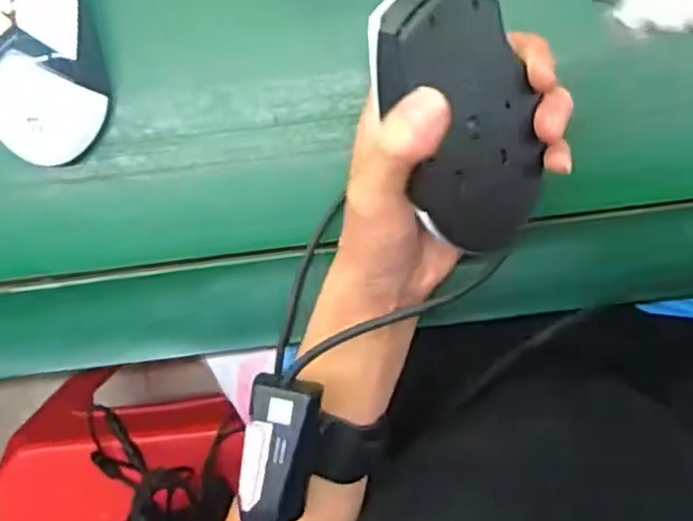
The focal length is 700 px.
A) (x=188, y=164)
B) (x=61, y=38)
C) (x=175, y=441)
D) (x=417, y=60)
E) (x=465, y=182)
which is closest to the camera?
(x=417, y=60)

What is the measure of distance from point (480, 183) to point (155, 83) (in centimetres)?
20.5

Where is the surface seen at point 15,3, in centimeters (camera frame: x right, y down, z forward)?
(-16.7, -13.0, 36.4)

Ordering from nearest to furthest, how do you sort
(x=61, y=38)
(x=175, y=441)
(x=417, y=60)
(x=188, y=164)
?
(x=417, y=60) < (x=61, y=38) < (x=188, y=164) < (x=175, y=441)

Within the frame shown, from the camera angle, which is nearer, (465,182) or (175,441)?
(465,182)

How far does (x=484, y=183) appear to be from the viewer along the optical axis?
0.306 meters

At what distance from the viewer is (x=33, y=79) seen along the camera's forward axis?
1.198 feet

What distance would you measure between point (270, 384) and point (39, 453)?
20.48 inches

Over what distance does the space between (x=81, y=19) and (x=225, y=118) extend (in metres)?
0.089

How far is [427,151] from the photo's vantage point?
274 millimetres

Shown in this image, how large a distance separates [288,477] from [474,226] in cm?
14.7

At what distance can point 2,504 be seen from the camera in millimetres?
747

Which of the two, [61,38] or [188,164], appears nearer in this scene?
[61,38]

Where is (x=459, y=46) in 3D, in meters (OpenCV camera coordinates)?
(0.046, -0.086, 0.279)

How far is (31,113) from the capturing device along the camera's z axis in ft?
1.215

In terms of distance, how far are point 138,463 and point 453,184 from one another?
0.434 metres

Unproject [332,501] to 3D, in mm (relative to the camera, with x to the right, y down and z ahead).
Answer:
(-7, 136, 396)

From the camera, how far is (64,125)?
0.381m

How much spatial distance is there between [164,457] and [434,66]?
1.604 feet

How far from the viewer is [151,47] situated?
40.0 centimetres

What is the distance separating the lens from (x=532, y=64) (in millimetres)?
298

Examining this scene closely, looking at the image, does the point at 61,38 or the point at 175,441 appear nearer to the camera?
the point at 61,38

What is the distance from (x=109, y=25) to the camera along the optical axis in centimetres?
40.3
